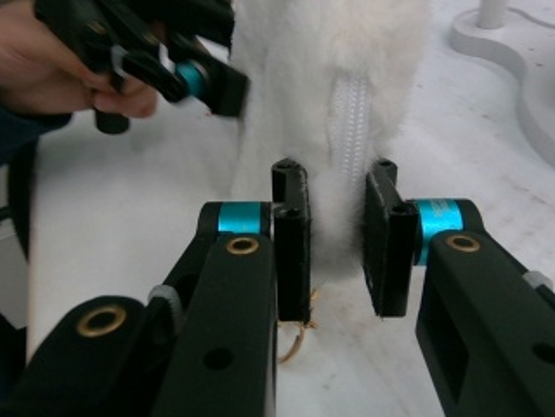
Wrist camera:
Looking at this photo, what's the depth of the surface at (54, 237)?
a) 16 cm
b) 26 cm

b)

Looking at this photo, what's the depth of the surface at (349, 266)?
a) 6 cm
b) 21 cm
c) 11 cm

c)

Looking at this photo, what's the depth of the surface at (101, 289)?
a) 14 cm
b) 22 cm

b)

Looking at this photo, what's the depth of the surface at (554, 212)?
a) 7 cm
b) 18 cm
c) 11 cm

b)

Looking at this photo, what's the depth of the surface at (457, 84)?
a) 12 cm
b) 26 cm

b)

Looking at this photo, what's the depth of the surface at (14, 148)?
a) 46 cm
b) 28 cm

b)

